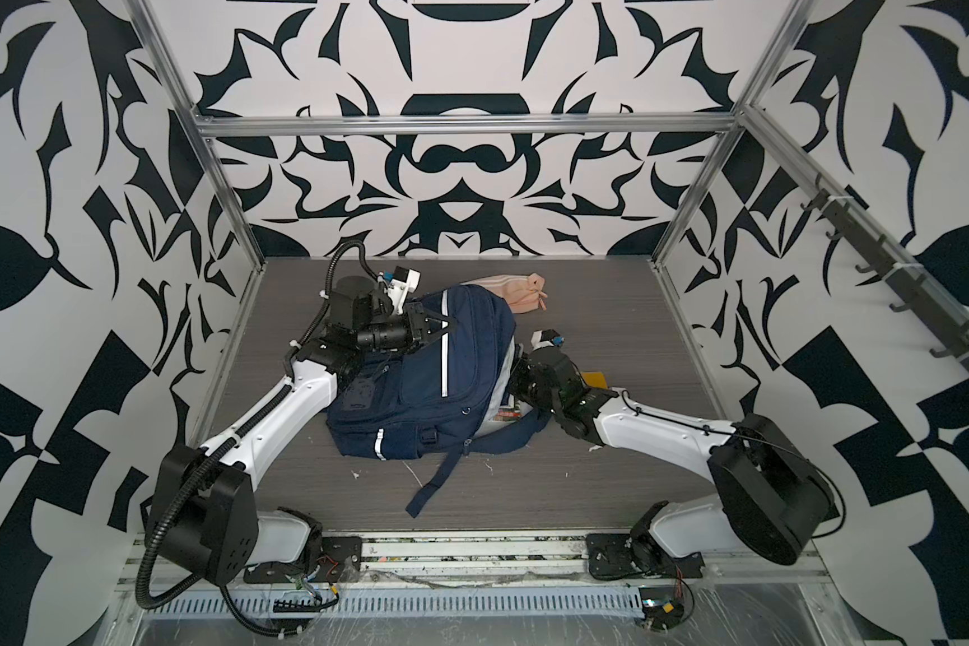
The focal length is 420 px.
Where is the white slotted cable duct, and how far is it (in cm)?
(554, 600), 71.9 cm
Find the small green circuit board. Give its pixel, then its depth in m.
(663, 606), 0.717 m
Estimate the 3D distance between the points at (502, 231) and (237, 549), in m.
1.00
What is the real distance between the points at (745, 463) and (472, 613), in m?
0.51
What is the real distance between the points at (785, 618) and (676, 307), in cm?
71.6
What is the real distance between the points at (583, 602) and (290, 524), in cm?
50.8
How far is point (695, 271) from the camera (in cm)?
111.6
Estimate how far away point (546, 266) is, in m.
1.27
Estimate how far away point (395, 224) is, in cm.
120.4
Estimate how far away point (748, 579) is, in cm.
73.7
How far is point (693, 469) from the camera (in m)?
0.51
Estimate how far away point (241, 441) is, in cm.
45.8
